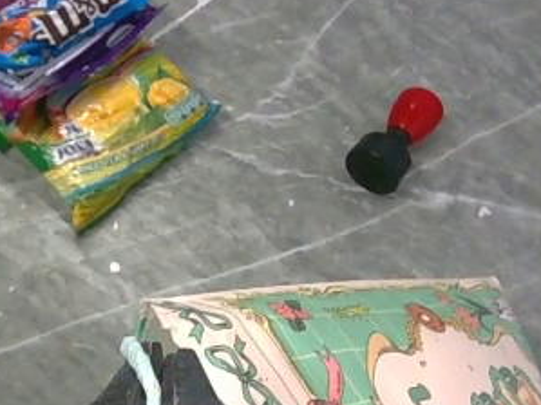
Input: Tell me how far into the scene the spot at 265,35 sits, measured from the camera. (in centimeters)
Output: 55.8 cm
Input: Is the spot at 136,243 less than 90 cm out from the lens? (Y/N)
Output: Y
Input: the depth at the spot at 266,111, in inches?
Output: 20.9 in
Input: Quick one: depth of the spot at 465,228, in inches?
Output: 20.6 in
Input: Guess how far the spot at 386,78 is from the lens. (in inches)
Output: 22.1 in
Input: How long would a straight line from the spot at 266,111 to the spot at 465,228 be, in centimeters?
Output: 16.5 cm
